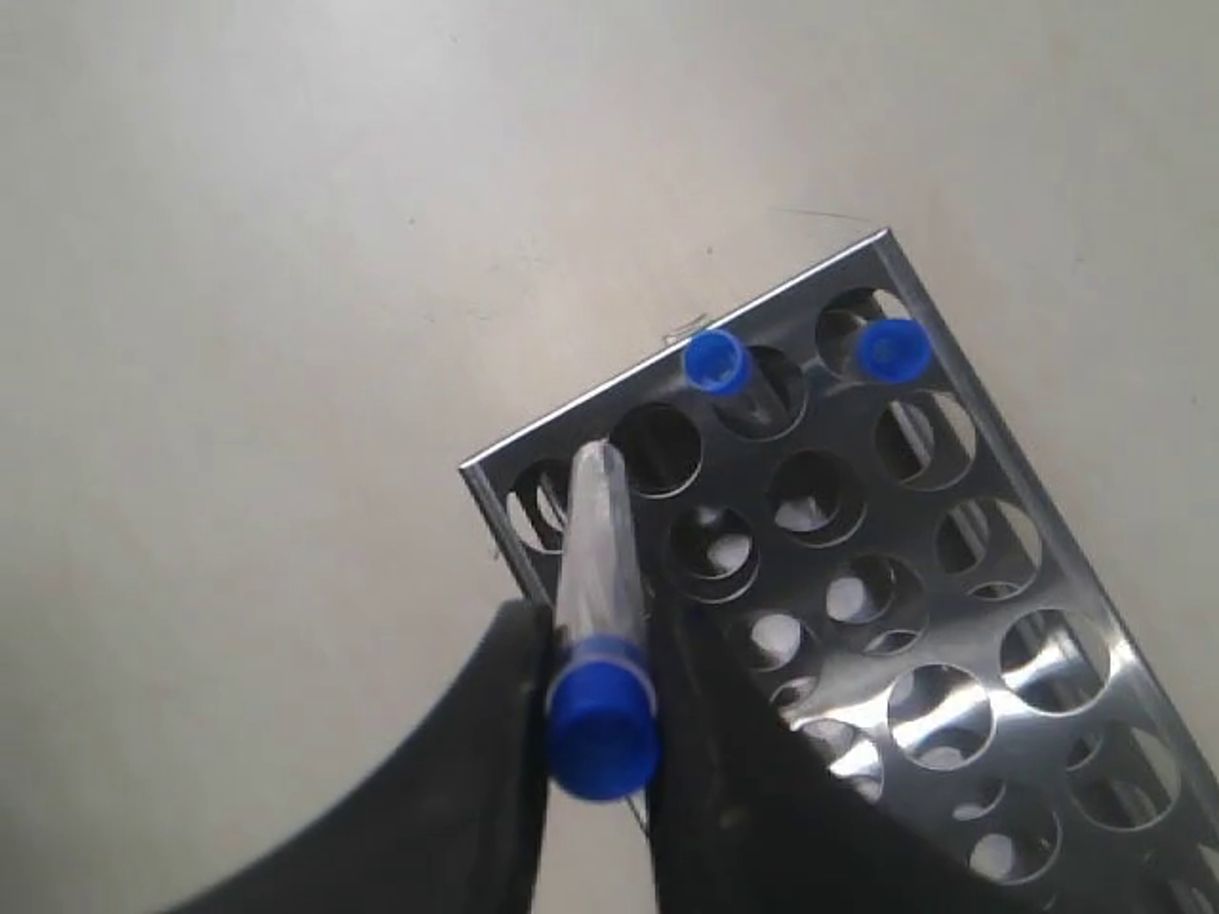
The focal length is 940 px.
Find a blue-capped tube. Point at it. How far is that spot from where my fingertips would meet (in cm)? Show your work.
Where the fingertips would meet: pixel (603, 666), depth ≈ 12.0 cm
Blue-capped tube: pixel (602, 743), depth ≈ 9.2 cm
Forward = object depth - fingertip depth = 9.2 - 12.0 = -2.8 cm
Right of the fingertips ≈ 0.0 cm
Down from the fingertips ≈ 0.0 cm
Straight-line distance = sqrt(forward^2 + right^2 + down^2) = sqrt((-2.8)^2 + 0.0^2 + 0.0^2) = 2.8 cm
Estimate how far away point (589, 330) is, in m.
0.297
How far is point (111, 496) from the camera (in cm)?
31.1
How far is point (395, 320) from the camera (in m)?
0.304
